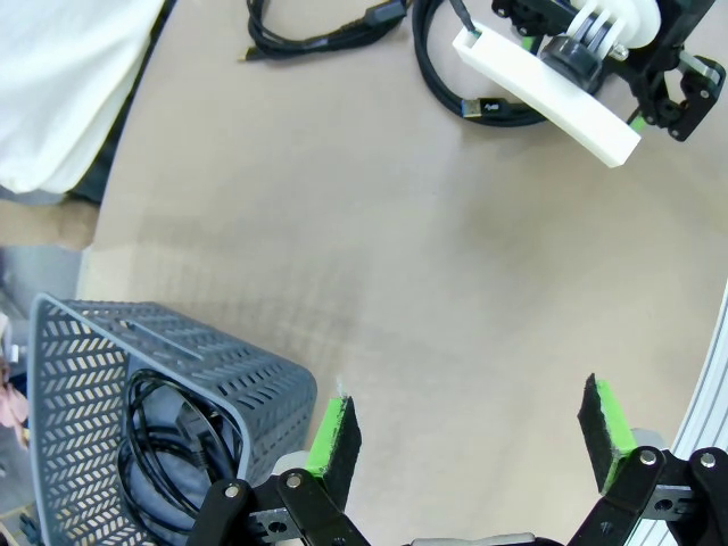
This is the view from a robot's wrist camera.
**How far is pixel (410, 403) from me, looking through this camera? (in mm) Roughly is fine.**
305

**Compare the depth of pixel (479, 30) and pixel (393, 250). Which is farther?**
pixel (393, 250)

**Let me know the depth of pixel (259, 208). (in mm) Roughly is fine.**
337

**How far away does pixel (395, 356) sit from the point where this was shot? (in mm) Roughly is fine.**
308

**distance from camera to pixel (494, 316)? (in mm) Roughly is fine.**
290

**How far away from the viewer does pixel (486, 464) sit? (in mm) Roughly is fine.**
290

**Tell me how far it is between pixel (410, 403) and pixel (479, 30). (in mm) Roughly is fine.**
256

